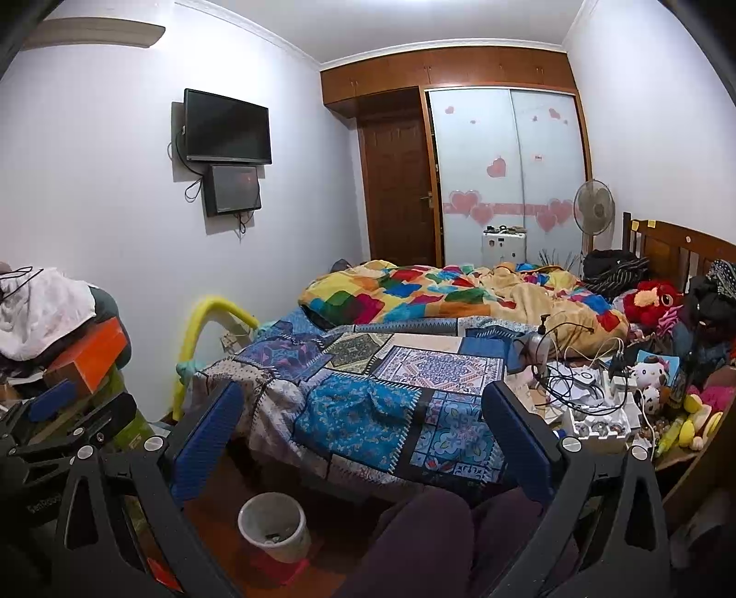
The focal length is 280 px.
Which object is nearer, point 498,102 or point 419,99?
point 498,102

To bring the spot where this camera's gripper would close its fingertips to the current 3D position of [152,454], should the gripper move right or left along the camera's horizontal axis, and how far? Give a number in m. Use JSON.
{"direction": "left", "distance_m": 0.073}

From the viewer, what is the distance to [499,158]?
76.42 inches

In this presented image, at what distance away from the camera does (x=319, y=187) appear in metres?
2.346

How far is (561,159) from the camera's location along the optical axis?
1.725 meters

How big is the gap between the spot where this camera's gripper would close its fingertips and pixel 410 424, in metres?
0.475

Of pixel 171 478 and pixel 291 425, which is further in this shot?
pixel 291 425

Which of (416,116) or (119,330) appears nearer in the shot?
(119,330)

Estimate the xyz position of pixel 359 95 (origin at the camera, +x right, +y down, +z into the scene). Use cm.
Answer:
(0.9, -193.3, 211.1)

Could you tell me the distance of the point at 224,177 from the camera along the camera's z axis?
1.272 m

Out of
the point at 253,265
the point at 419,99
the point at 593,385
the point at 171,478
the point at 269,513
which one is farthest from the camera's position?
the point at 419,99

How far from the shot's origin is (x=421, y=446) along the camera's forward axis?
508mm

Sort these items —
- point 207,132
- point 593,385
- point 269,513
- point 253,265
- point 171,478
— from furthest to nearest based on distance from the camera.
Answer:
point 253,265 > point 207,132 > point 269,513 > point 593,385 > point 171,478

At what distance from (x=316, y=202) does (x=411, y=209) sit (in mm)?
1133

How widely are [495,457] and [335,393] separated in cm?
37.4

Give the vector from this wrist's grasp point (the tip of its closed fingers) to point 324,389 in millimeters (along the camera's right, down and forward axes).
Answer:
(-82, 160, 505)

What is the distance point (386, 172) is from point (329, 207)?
0.880 m

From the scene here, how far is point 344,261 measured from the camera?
2.602 meters

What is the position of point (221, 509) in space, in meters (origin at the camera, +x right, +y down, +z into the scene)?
(-0.467, 0.693, 0.690)

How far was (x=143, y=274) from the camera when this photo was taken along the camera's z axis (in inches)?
38.05

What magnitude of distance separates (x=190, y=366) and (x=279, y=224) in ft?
3.900

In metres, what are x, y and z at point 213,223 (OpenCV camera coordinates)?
(-0.777, -0.434, 1.335)

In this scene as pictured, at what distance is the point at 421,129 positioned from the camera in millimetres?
2556

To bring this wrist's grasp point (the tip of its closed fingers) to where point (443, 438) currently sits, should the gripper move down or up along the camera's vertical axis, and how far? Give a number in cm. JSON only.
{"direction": "down", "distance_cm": 22.8}

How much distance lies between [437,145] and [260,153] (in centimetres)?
147.3

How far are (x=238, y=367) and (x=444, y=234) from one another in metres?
2.102

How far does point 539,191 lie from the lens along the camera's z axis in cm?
191.5
